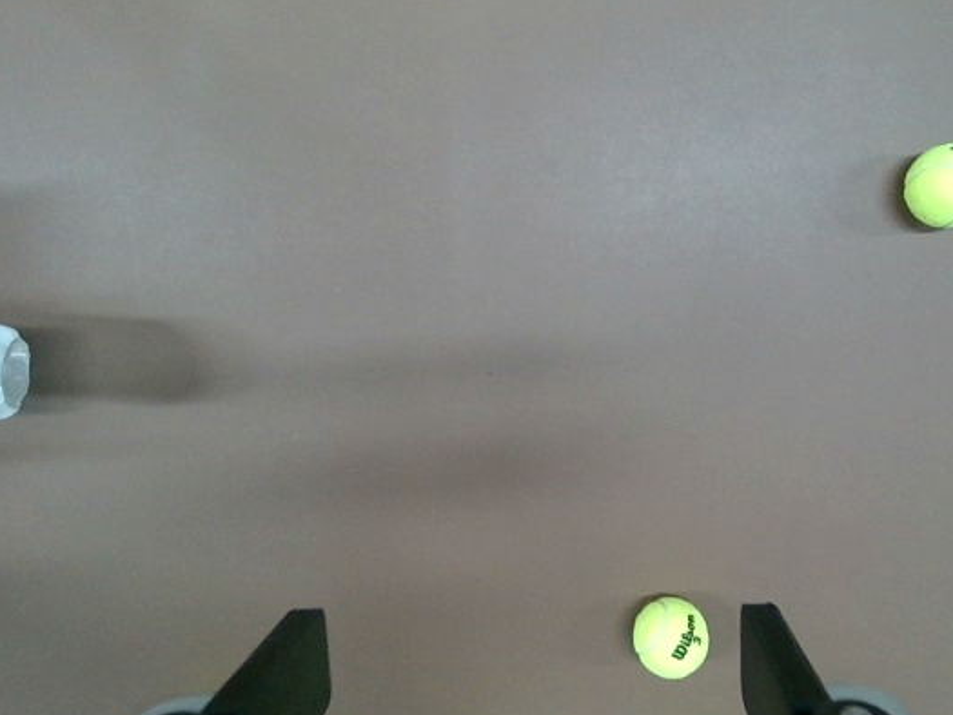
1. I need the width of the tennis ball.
roughly 6.9 centimetres
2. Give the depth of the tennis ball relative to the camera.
roughly 61.1 centimetres
